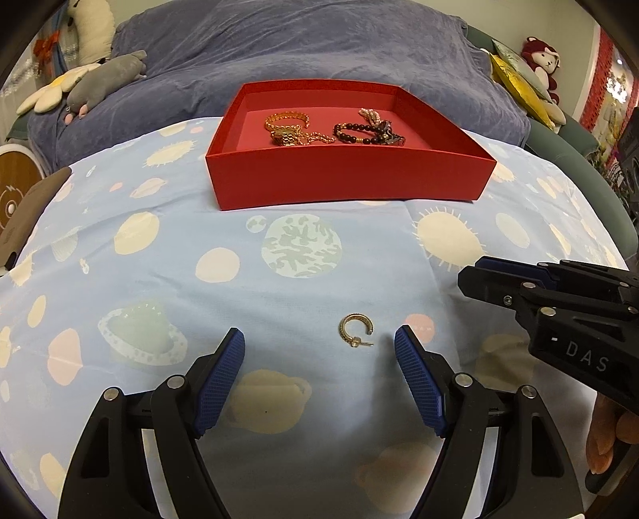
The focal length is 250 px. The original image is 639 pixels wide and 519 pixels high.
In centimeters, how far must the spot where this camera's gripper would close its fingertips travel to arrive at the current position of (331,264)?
4.5

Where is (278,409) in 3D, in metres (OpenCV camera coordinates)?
(-0.020, 0.067, 0.102)

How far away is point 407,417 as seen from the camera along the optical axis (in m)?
0.102

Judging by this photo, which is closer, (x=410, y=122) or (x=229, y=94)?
(x=410, y=122)

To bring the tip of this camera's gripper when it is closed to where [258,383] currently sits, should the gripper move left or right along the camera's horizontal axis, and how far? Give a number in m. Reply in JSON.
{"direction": "left", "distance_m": 0.030}

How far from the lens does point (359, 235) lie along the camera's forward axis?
0.169m

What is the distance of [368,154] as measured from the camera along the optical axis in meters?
0.156

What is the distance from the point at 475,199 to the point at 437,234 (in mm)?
79

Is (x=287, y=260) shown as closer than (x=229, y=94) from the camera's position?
Yes

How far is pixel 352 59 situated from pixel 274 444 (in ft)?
3.452

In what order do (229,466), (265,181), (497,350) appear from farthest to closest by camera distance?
1. (265,181)
2. (497,350)
3. (229,466)

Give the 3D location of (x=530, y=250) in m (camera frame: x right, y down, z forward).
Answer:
(0.210, -0.018, 0.182)

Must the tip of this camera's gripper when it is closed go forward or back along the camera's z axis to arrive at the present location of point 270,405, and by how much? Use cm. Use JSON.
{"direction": "back", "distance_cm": 2.8}

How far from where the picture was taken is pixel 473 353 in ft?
0.402

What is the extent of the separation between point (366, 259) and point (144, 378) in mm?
154

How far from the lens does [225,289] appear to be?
13.7cm

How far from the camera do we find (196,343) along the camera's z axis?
0.117 metres

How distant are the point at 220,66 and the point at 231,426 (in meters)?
1.018

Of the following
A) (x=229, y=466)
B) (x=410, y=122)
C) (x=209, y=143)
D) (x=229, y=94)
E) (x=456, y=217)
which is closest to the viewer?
(x=229, y=466)

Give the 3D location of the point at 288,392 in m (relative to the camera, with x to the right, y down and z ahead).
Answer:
(-0.015, 0.060, 0.108)

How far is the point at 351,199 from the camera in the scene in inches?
7.45

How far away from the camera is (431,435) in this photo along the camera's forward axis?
95 millimetres

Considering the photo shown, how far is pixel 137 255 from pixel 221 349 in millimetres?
114

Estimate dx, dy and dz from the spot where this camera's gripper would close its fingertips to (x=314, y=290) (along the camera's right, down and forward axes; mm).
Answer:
(-4, -22, 12)

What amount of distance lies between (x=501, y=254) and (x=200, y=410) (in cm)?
23.3

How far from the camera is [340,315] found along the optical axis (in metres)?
0.134

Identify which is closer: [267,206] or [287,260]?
[287,260]
